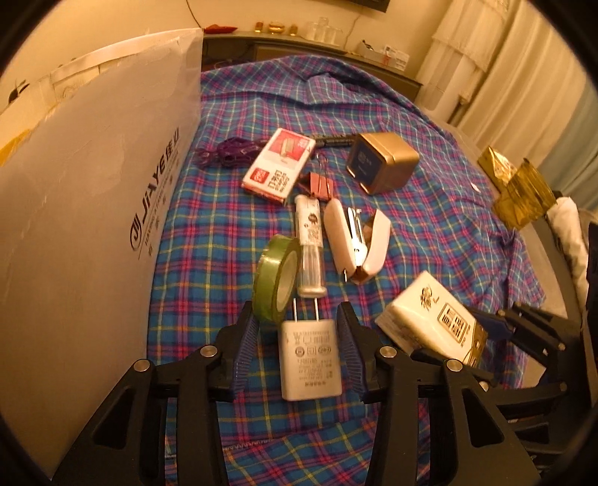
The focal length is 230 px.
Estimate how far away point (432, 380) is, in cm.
6.1
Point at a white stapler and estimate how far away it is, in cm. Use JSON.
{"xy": [355, 239], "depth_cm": 15.5}
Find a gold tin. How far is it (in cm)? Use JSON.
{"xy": [381, 163], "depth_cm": 18.0}
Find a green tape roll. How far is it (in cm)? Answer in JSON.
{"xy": [275, 280], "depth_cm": 10.1}
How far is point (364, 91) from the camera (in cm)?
37.5
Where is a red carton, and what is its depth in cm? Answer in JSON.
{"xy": [279, 172], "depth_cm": 17.6}
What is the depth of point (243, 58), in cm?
114.9
